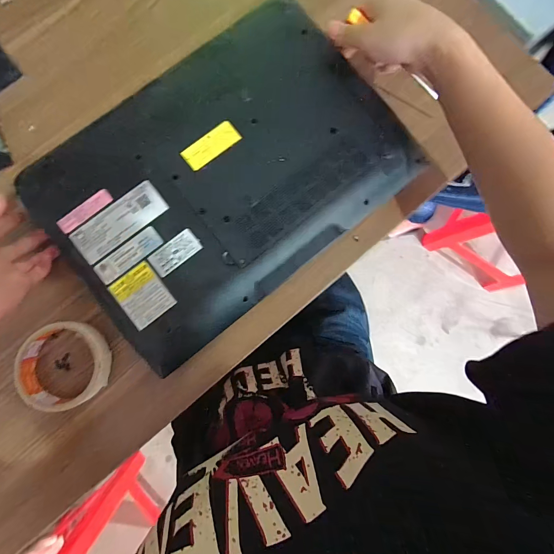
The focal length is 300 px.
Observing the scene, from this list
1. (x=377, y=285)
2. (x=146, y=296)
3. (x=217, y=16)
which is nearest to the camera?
(x=146, y=296)

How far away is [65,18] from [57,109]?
4.55 inches

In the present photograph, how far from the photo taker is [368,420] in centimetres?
26.0

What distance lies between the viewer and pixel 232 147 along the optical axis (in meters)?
0.327

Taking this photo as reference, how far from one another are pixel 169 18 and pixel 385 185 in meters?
0.347

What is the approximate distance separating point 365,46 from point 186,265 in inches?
11.08

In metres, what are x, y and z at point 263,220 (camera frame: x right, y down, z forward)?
(-0.014, -0.060, 0.319)

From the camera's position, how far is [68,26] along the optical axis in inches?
14.59

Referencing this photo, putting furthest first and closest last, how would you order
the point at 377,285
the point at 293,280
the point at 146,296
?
the point at 377,285 > the point at 293,280 > the point at 146,296

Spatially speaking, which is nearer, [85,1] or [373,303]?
[85,1]

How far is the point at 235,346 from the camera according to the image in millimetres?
340

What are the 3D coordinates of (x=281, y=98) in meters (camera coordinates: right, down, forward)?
(0.005, -0.198, 0.332)

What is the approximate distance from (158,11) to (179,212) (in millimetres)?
277

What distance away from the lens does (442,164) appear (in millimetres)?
370

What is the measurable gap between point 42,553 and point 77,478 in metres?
0.514

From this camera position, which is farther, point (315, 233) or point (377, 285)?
point (377, 285)

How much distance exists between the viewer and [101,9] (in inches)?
14.72

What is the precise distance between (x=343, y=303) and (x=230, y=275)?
29.8 cm

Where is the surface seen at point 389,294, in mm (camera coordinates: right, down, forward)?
(421, 64, 1132)

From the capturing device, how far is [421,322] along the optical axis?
1.088 metres

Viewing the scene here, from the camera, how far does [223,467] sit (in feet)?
0.871

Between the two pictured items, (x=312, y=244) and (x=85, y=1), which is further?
(x=85, y=1)

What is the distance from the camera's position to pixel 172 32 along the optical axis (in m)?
0.385
